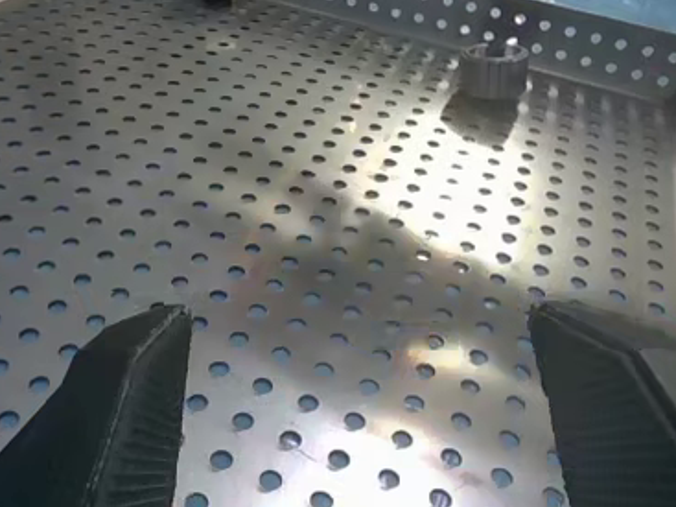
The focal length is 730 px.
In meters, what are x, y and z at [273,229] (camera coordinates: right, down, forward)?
(-0.026, -0.009, 0.288)

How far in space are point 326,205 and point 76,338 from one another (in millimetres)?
124

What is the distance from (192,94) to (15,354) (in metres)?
0.186

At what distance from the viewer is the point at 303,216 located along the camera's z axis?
296 millimetres

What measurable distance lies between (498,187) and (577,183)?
0.139ft

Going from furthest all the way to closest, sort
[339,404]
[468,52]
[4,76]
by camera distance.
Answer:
[468,52] → [4,76] → [339,404]

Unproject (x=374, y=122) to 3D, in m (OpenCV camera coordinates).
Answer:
(0.019, -0.066, 0.370)

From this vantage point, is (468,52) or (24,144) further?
(468,52)

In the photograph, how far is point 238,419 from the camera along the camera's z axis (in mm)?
213

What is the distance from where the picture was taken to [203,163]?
32.0cm

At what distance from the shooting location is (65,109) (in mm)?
332

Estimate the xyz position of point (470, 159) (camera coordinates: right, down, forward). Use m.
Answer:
(0.064, -0.045, 0.356)

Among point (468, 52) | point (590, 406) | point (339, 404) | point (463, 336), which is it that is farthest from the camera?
point (468, 52)

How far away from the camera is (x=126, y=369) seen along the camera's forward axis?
81 millimetres

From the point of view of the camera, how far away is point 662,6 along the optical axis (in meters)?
0.581

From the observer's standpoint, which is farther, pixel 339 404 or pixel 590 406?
pixel 339 404

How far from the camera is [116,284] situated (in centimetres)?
24.7

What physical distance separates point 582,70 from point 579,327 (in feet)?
1.266

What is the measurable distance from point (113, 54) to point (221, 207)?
0.503 feet

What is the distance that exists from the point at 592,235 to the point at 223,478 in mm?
200

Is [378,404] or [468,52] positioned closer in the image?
[378,404]

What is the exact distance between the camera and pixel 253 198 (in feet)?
0.994

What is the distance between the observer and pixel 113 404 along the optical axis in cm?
7.4
